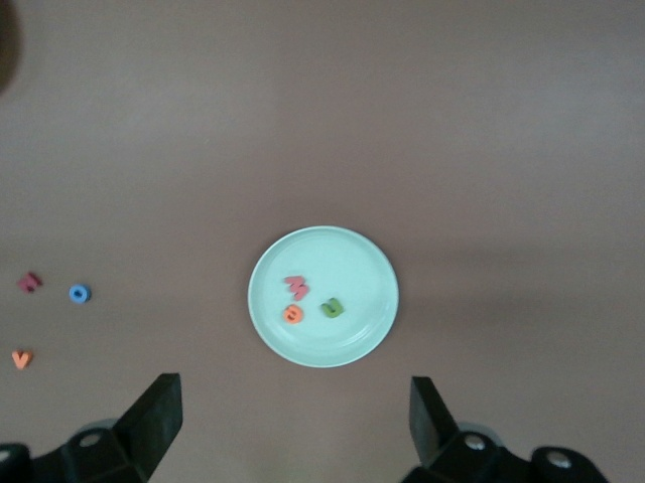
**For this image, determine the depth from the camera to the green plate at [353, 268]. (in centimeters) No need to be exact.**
53 centimeters.

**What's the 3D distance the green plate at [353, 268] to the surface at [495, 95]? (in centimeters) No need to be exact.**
29 centimeters.

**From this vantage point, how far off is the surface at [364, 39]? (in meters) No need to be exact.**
0.47 meters.

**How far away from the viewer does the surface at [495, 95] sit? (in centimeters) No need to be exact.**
49 centimeters.

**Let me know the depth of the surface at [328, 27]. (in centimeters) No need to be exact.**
47 centimeters.

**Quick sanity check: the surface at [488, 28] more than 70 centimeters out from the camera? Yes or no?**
No.

